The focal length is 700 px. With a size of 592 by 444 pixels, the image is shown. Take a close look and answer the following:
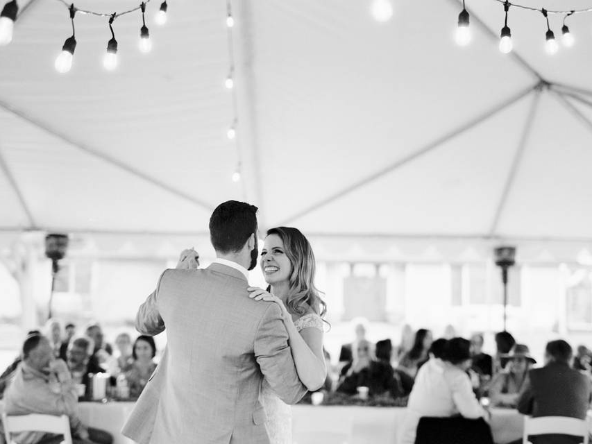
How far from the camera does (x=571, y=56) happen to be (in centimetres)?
496

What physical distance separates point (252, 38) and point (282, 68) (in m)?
0.42

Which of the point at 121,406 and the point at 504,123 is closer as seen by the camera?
the point at 121,406

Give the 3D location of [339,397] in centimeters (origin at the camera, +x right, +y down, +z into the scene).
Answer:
(30, 122, 485)

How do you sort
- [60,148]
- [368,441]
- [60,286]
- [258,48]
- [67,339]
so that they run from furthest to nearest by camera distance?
1. [60,286]
2. [67,339]
3. [60,148]
4. [258,48]
5. [368,441]

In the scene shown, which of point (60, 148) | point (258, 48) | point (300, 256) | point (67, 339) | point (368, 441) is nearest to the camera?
point (300, 256)

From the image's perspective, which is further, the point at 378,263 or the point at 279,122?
the point at 378,263

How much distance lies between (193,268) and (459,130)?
520 centimetres

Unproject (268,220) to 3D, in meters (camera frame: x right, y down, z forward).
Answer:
(-0.33, -0.02, 8.58)

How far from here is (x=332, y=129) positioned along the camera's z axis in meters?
6.72

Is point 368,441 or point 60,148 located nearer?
point 368,441

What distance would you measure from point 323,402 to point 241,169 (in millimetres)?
3408

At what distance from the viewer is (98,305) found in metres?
18.1

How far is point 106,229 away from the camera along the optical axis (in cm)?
897

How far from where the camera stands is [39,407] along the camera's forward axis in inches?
175

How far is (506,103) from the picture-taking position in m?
6.31

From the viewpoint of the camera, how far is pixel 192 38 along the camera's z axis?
541 cm

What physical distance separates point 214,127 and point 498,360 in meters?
3.63

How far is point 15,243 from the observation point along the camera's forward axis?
9.05 metres

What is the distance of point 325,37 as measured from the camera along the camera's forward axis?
211 inches

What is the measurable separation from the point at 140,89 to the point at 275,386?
463 cm

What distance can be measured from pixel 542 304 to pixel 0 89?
1456 cm

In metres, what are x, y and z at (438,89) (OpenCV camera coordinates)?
(1.22, -1.13, 5.96)
